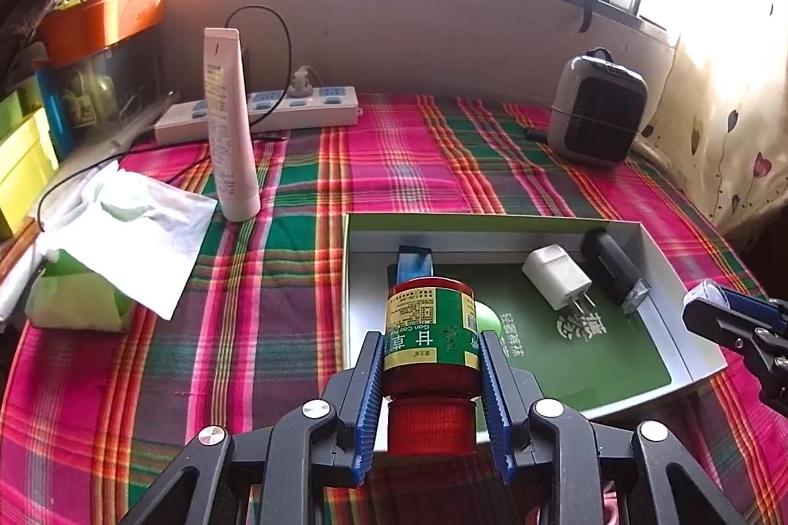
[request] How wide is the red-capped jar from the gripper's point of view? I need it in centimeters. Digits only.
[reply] 2.8
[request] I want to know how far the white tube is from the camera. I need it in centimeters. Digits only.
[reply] 17.3
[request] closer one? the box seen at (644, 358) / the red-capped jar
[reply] red-capped jar
